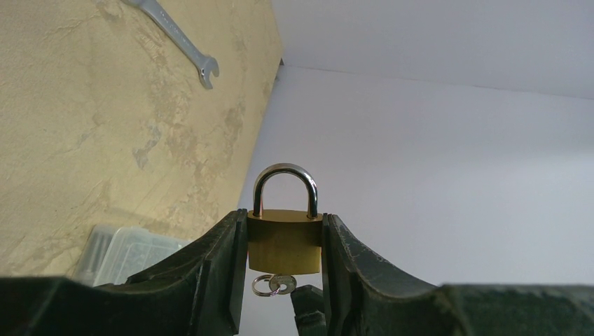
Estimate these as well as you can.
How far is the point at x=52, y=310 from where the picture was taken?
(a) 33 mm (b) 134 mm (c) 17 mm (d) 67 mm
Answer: a
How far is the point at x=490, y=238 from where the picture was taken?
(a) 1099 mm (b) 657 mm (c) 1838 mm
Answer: b
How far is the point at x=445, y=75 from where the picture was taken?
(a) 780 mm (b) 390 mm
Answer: a
